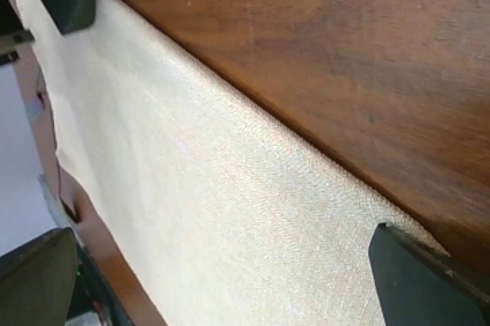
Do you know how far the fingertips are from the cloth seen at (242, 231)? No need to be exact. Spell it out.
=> three inches
